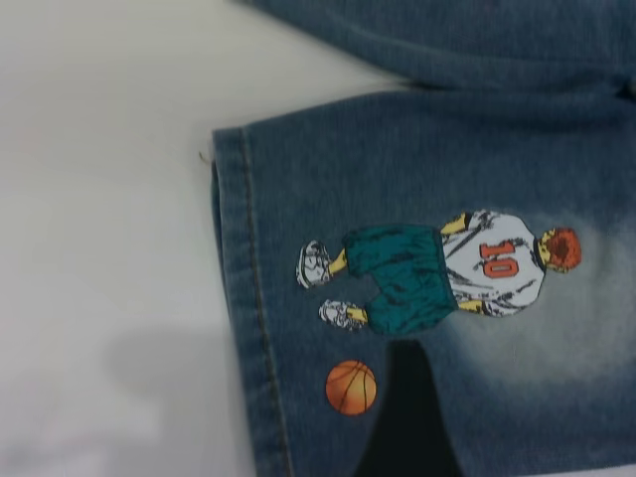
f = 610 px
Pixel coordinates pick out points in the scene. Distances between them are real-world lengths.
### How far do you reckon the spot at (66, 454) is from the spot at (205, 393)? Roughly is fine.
The segment joining the spot at (66, 454) and the spot at (205, 393) has a length of 0.06 m.

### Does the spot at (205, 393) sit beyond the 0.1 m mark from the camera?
Yes.

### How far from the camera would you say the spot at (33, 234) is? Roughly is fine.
The estimated depth of the spot at (33, 234) from the camera is 0.28 m.

